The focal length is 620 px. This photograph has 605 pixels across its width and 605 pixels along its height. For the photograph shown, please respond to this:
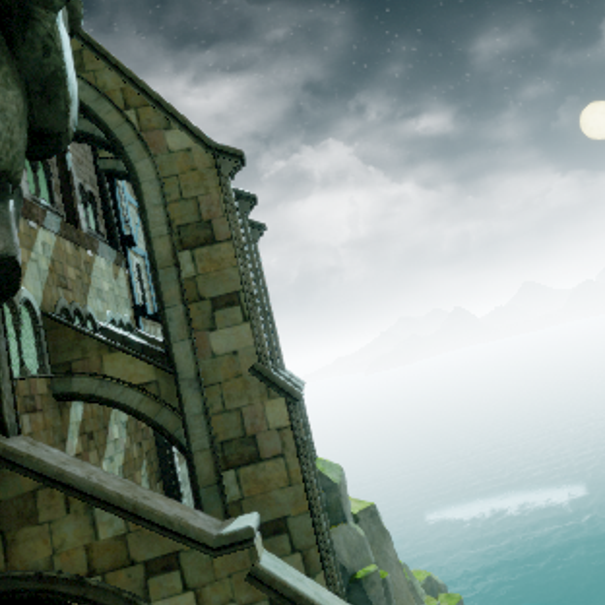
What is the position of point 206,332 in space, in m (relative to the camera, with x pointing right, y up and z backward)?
(-2.30, -0.61, -15.56)

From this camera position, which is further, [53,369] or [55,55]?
[53,369]

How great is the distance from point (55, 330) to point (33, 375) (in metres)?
1.47

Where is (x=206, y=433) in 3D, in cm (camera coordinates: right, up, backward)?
(-221, -293, -1529)

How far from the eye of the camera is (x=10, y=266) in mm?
9736

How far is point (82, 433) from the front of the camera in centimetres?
1692

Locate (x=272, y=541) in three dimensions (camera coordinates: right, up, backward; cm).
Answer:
(-63, -533, -1512)

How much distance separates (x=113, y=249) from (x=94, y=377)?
9842mm

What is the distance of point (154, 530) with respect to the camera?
36.0 ft

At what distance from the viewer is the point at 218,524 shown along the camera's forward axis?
1155 cm

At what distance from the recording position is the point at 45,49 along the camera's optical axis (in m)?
9.78

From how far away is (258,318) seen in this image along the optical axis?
51.5 feet

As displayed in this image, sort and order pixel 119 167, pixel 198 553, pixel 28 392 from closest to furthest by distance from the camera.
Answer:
pixel 198 553 → pixel 28 392 → pixel 119 167

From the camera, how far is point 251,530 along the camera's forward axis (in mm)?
10854

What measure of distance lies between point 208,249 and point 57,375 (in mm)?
4612

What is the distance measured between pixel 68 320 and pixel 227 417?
15.7ft

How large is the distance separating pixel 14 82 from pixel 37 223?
7445 mm

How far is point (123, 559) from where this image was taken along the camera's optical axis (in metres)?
11.0

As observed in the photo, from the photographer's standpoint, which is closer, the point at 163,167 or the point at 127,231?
the point at 163,167

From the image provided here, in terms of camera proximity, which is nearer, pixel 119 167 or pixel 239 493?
pixel 239 493

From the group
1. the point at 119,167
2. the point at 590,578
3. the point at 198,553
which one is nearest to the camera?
the point at 198,553

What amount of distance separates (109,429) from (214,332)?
18.7 ft

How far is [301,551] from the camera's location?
15.1 metres
